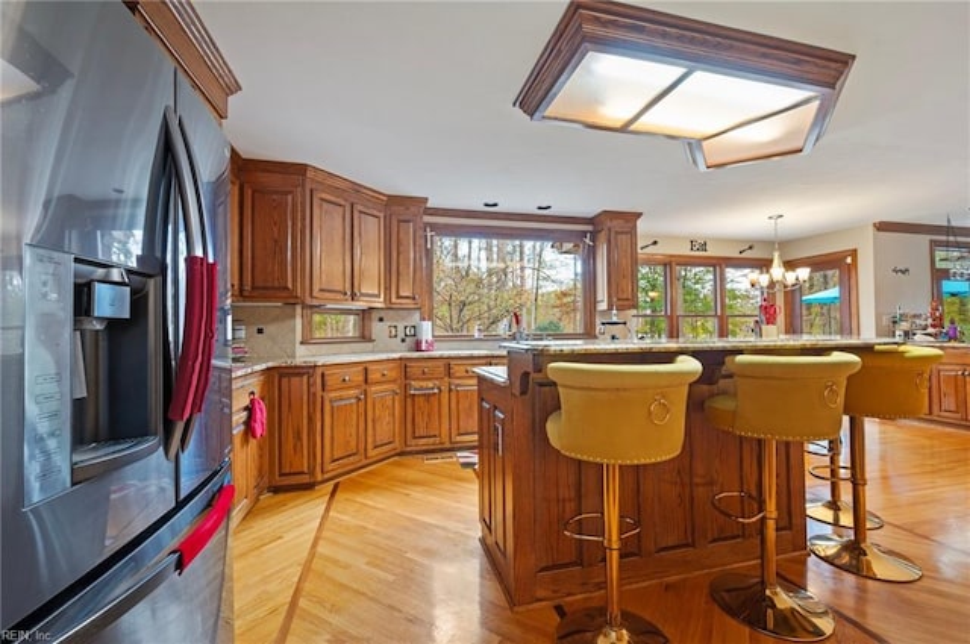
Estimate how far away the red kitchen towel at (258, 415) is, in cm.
272.5
